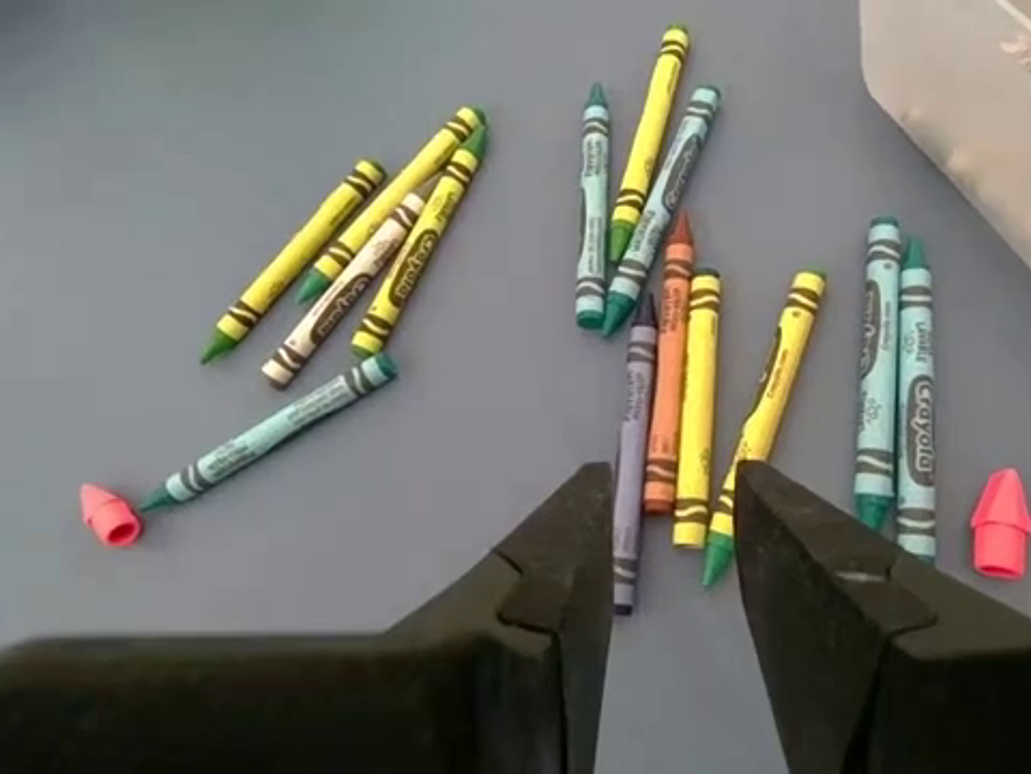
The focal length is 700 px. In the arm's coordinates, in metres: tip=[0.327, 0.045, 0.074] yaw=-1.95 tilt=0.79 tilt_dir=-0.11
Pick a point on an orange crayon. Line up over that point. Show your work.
Orange crayon: pixel (660, 476)
Where the gripper would land: (728, 571)
Error right in the picture: about -0.016 m
Error up in the picture: about 0.024 m
Picture right, in the arm's axes = (cos(yaw), sin(yaw)) = (cos(-1.95), sin(-1.95)) = (-0.370, -0.929)
Picture up, in the arm's axes = (-sin(yaw), cos(yaw)) = (0.929, -0.370)
Move = error right * picture right + error up * picture up = -0.016 * (-0.370, -0.929) + 0.024 * (0.929, -0.370) = (0.028, 0.006) m
New position = tip + move = (0.327, 0.045) + (0.028, 0.006) = (0.355, 0.051) m
Length of the move = sqrt(0.028^2 + 0.006^2) = 0.029 m
Lined up before the move (within 0.02 m)? 0.029 >= 0.02, so no
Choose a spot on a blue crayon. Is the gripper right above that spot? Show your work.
Blue crayon: pixel (669, 185)
Where the gripper would land: (728, 571)
Error right in the picture: about -0.011 m
Error up in the picture: about 0.116 m
Picture right, in the arm's axes = (cos(yaw), sin(yaw)) = (cos(-1.95), sin(-1.95)) = (-0.370, -0.929)
Picture up, in the arm's axes = (-sin(yaw), cos(yaw)) = (0.929, -0.370)
Move = error right * picture right + error up * picture up = -0.011 * (-0.370, -0.929) + 0.116 * (0.929, -0.370) = (0.112, -0.033) m
New position = tip + move = (0.327, 0.045) + (0.112, -0.033) = (0.439, 0.012) m
Length of the move = sqrt(0.112^2 + (-0.033)^2) = 0.117 m
Lined up (within 0.02 m)? 0.117 >= 0.02, so no
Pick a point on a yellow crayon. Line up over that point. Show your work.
Yellow crayon: pixel (364, 179)
Where the gripper would land: (728, 571)
Error right in the picture: about -0.119 m
Error up in the picture: about 0.136 m
Picture right, in the arm's axes = (cos(yaw), sin(yaw)) = (cos(-1.95), sin(-1.95)) = (-0.370, -0.929)
Picture up, in the arm's axes = (-sin(yaw), cos(yaw)) = (0.929, -0.370)
Move = error right * picture right + error up * picture up = -0.119 * (-0.370, -0.929) + 0.136 * (0.929, -0.370) = (0.170, 0.060) m
New position = tip + move = (0.327, 0.045) + (0.170, 0.060) = (0.497, 0.105) m
Length of the move = sqrt(0.170^2 + 0.060^2) = 0.180 m
Lined up before the move (within 0.02 m)? 0.180 >= 0.02, so no
